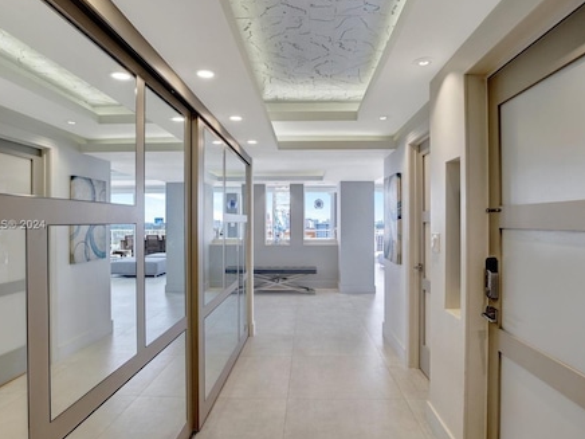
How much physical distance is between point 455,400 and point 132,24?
2.71m

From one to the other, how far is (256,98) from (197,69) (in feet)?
2.03

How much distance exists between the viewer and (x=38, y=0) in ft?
3.91

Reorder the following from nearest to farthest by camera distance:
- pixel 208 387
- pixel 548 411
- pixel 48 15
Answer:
pixel 48 15 → pixel 548 411 → pixel 208 387

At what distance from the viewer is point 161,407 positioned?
7.14 feet

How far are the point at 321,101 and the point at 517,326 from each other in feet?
8.91

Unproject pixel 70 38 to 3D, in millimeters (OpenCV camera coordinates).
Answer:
(-849, -694, 1374)

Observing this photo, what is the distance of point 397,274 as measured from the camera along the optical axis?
157 inches

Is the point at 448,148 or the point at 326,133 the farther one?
the point at 326,133

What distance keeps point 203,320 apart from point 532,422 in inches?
84.5

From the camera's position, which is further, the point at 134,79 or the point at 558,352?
the point at 134,79

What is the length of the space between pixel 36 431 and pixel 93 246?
2.20ft

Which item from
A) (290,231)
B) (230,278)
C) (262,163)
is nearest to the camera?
(230,278)

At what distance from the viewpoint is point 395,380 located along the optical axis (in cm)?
328

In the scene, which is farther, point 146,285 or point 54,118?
point 146,285

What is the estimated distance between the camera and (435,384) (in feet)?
7.95

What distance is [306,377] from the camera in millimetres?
3373

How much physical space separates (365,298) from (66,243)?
6.32 m

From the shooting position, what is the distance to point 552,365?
1.46 m

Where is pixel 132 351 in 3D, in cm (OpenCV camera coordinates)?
(-81, 67, 177)

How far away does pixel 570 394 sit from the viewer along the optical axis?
1.36 metres

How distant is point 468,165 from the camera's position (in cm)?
196

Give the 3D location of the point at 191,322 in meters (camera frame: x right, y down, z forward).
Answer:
(-0.74, 0.76, 2.57)
